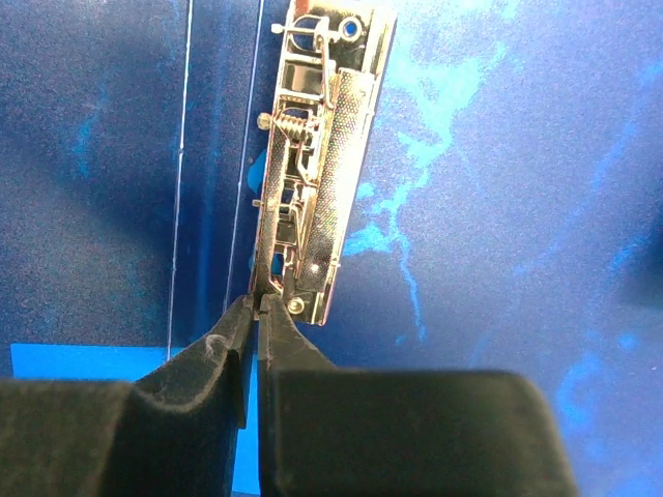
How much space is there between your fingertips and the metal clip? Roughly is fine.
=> 85 mm.
